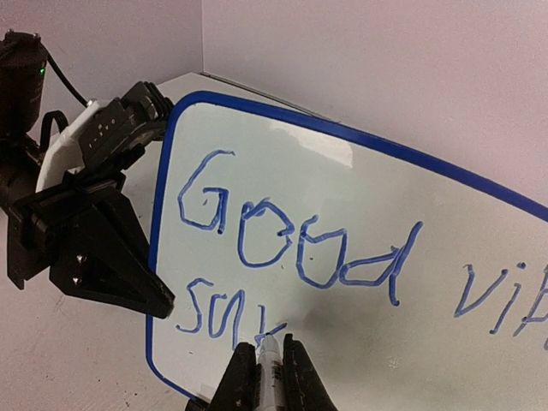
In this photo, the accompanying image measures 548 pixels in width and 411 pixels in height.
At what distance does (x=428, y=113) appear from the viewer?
0.441m

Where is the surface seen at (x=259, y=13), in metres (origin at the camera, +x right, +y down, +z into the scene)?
(-0.019, -0.412, 0.538)

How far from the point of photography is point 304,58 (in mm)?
541

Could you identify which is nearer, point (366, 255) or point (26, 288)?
point (366, 255)

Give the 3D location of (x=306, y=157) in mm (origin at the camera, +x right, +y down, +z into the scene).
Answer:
(16, -20, 118)

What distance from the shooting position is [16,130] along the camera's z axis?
0.145 m

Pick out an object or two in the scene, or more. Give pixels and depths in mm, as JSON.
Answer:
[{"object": "marker", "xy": [271, 364], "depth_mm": 81}]

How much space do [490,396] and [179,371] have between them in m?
0.198

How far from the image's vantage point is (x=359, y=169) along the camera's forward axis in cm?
11.2

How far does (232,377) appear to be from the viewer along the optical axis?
68mm

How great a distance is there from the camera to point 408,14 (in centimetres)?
36.7

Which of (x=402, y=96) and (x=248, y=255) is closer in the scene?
(x=248, y=255)

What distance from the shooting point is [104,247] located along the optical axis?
0.149 metres

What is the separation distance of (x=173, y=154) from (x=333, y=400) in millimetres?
158

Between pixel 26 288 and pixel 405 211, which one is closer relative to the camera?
pixel 405 211

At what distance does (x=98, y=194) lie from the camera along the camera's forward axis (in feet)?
0.555

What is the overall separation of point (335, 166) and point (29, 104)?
0.196 m

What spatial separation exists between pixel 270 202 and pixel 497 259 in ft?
0.343
